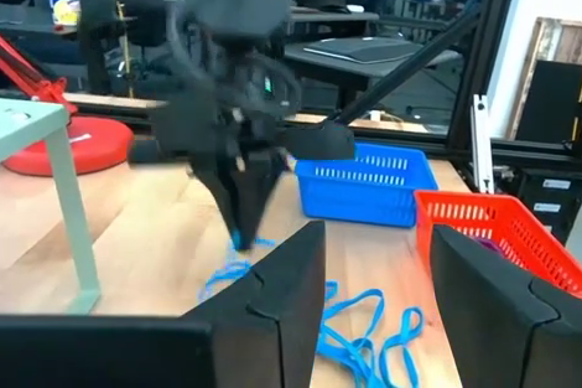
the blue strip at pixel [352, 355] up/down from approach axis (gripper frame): Down: 16.6 centimeters.
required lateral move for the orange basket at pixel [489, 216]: Right.
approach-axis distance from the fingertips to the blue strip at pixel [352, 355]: 12.5 centimeters.
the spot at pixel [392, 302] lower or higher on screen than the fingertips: Lower.
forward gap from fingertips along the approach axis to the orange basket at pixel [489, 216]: 28.6 centimeters.
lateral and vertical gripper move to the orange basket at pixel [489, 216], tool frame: Right: 15.0 centimeters and down: 13.7 centimeters.
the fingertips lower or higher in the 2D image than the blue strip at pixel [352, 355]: Higher.
